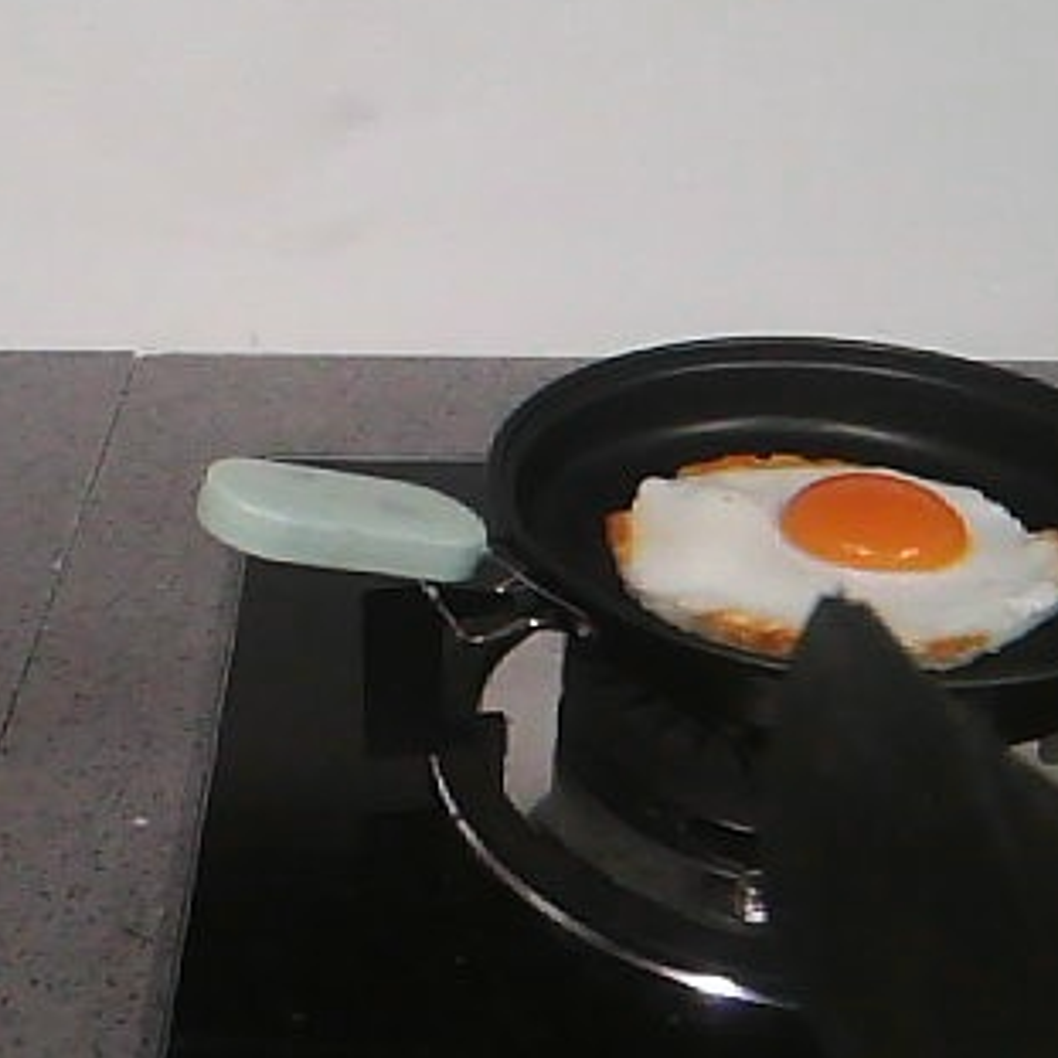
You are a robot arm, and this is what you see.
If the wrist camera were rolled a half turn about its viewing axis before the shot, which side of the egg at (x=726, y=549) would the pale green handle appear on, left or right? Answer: right
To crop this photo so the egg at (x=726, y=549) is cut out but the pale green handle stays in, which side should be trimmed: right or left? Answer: right
